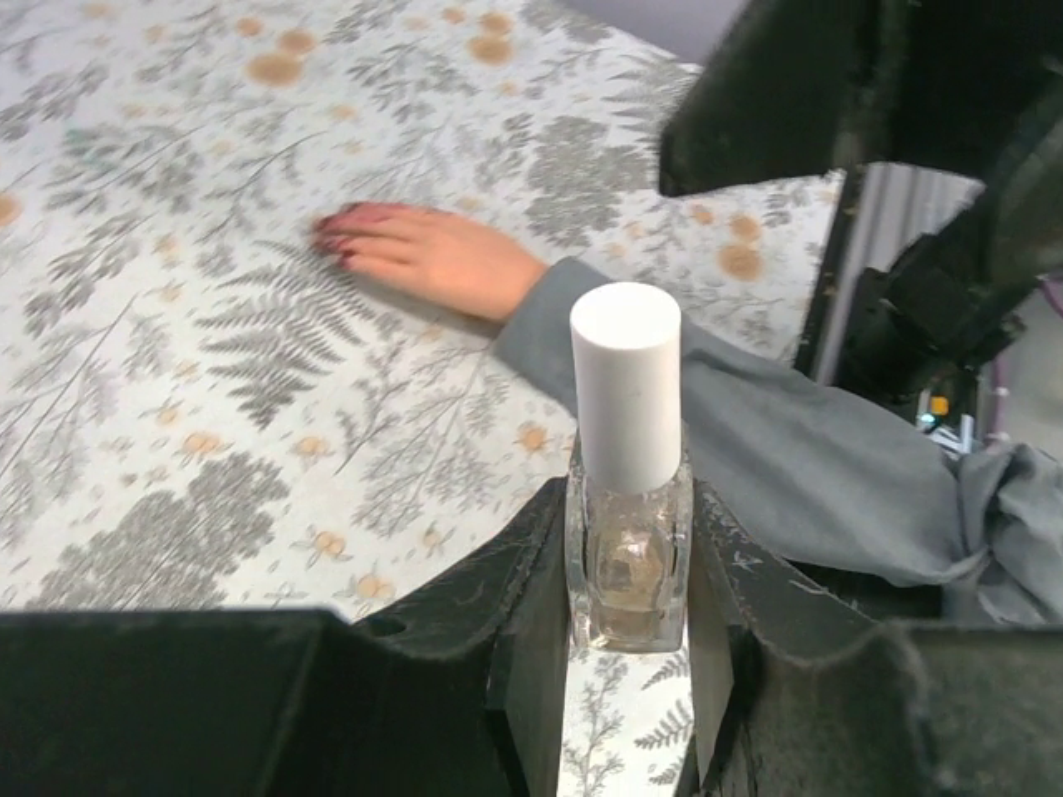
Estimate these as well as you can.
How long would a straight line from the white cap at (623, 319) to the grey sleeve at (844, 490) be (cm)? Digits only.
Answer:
37.1
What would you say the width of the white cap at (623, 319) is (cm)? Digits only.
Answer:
1.4
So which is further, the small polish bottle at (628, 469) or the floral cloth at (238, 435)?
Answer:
floral cloth
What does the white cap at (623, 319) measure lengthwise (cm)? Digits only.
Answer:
3.3
